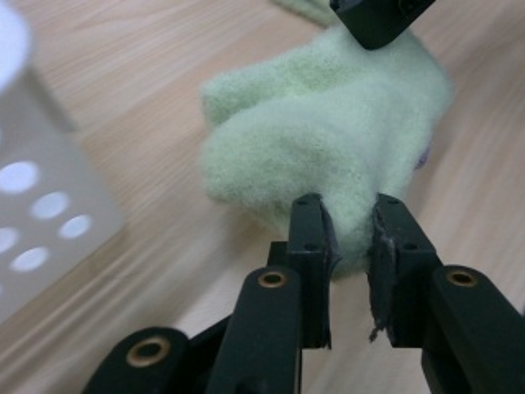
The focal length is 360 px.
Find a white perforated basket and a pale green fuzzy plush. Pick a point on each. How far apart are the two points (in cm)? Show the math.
White perforated basket: at (45, 215), depth ≈ 10.1 cm
Pale green fuzzy plush: at (322, 117), depth ≈ 9.6 cm
Offset in the image plane ≈ 8.4 cm
Depth offset = 10.1 - 9.6 = 0.5 cm
Total distance = √(offset in the image plane² + depth offset²) = √(8.4² + 0.5²) = 8.4 cm
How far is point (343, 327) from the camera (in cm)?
12.7
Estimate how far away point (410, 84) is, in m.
0.13
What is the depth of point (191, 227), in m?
0.14
